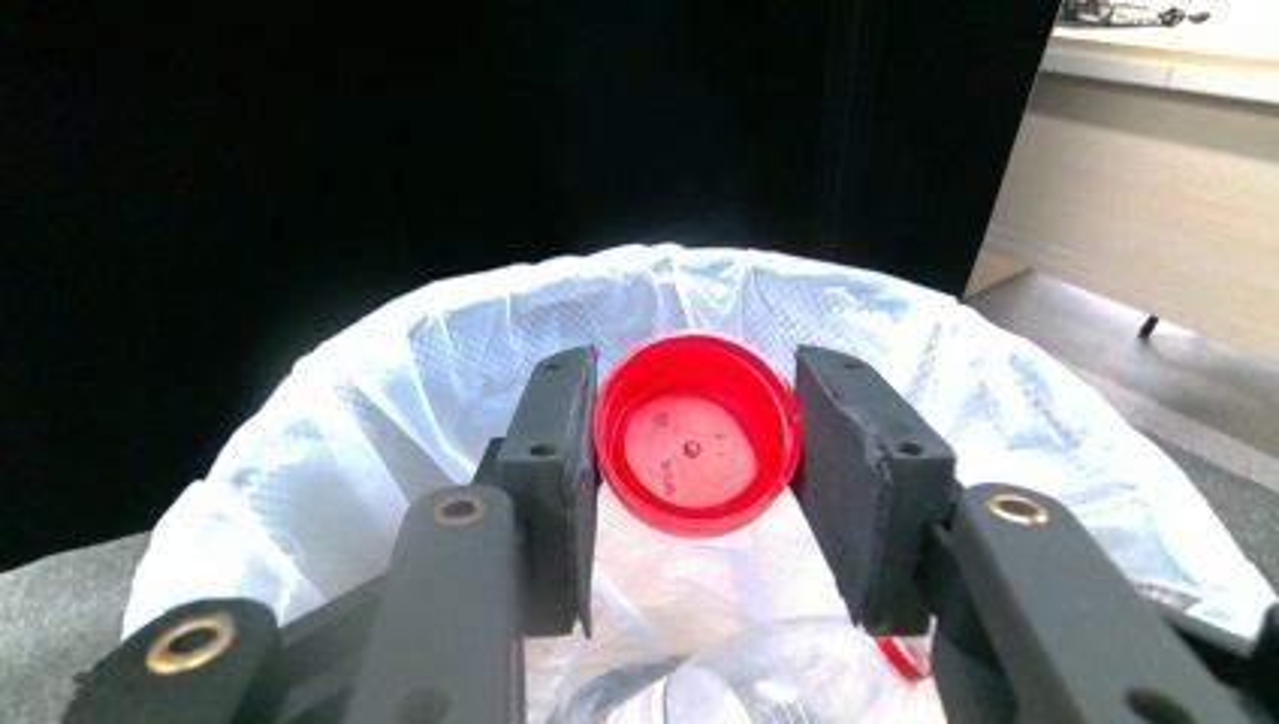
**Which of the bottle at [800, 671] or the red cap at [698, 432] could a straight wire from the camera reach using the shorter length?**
The red cap.

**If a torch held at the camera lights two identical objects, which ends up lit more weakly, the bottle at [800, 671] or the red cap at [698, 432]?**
The bottle.

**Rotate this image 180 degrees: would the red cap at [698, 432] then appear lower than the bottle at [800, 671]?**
Yes.

